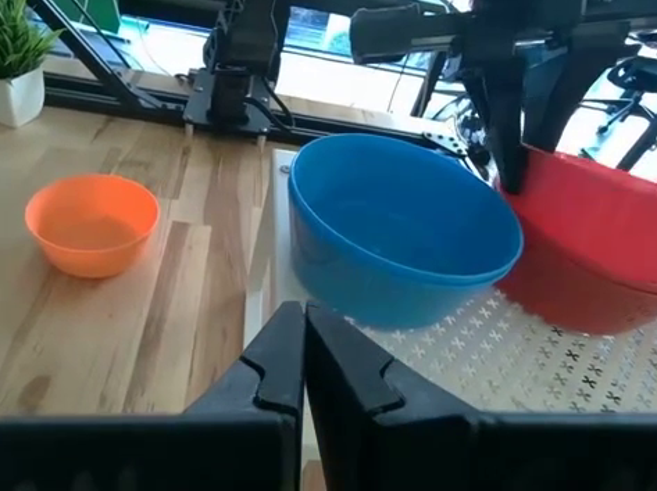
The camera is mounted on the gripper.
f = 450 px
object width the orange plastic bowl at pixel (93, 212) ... 11.1 centimeters
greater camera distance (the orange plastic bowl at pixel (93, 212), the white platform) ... the orange plastic bowl
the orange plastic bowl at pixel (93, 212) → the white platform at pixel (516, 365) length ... 39.3 centimeters
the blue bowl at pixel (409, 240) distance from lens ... 26.3 centimeters
